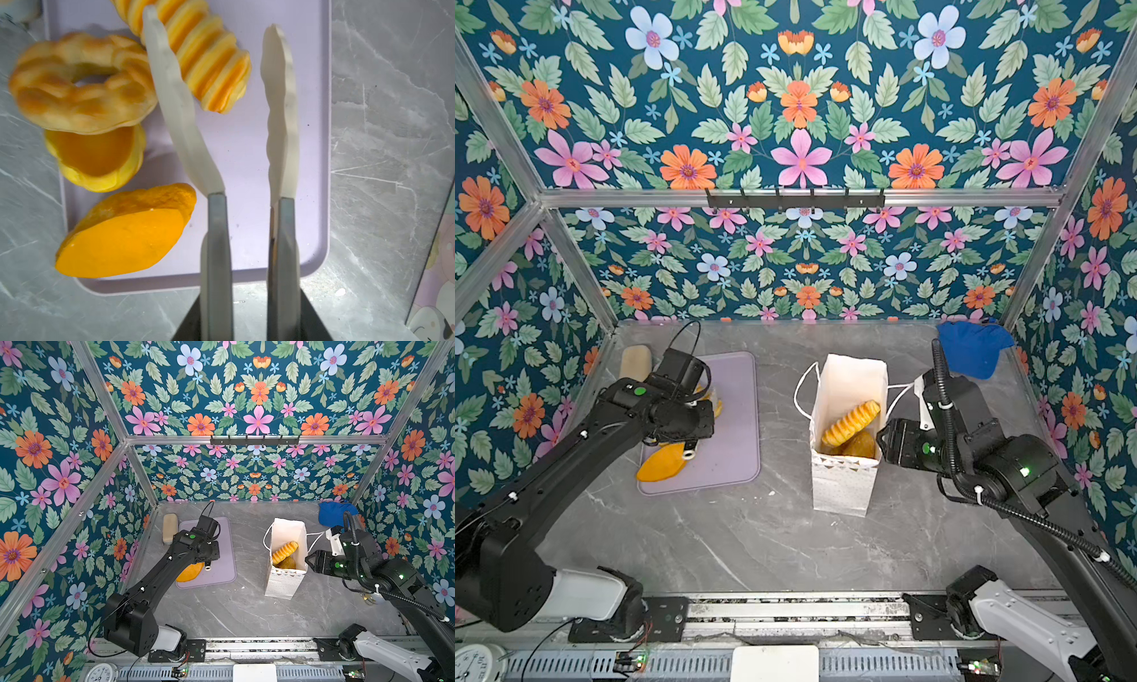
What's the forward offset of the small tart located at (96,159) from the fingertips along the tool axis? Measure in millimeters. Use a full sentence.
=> Looking down the gripper's axis, the fingertips are behind the small tart located at (96,159) by 90 mm.
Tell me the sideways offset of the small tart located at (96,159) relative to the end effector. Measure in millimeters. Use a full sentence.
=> Lining my fingers up with the small tart located at (96,159) takes a sideways move of 115 mm left.
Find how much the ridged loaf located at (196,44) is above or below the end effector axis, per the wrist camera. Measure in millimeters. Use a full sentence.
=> The up/down move of the end effector in its own frame that lines it up with the ridged loaf located at (196,44) is 100 mm up.
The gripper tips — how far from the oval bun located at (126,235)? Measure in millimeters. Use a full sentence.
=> The gap from the gripper tips to the oval bun located at (126,235) is around 129 mm.
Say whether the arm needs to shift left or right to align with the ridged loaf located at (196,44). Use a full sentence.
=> To center on the ridged loaf located at (196,44), the arm must translate left.
